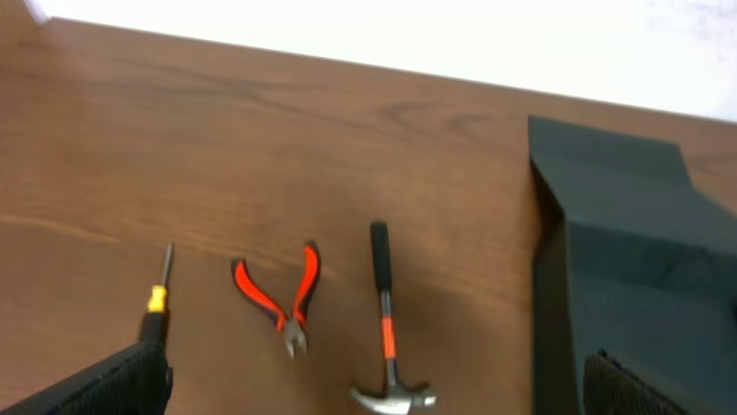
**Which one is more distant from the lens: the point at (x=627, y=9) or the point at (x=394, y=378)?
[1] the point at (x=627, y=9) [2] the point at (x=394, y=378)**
[1]

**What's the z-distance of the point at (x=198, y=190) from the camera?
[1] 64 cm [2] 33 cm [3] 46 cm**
[3]

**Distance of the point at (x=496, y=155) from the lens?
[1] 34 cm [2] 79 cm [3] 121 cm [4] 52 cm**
[4]

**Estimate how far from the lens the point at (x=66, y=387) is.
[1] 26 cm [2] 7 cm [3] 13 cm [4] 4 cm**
[2]

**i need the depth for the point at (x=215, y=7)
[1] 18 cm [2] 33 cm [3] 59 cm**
[3]

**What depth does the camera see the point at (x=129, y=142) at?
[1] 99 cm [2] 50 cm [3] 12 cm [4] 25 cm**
[2]

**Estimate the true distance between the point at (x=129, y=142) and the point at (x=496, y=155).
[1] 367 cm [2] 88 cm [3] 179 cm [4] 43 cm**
[4]

